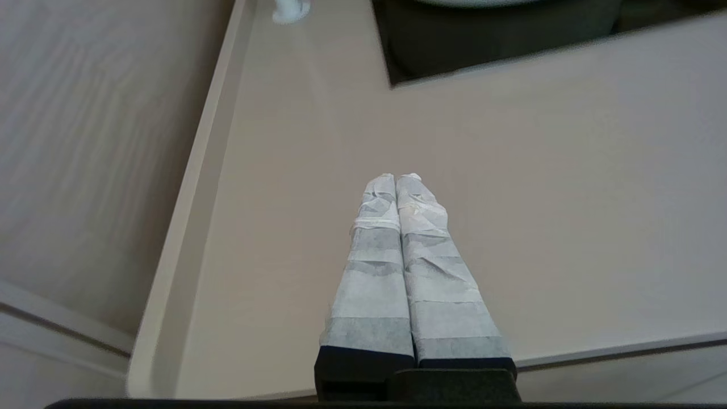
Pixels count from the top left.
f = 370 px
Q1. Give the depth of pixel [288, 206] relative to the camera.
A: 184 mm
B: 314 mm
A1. B: 314 mm

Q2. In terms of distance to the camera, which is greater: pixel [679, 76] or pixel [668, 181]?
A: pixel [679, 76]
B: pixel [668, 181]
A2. A: pixel [679, 76]

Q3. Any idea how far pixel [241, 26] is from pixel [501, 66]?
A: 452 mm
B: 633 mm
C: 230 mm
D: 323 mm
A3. D: 323 mm

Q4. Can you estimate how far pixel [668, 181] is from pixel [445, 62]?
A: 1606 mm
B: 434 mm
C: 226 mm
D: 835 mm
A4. C: 226 mm

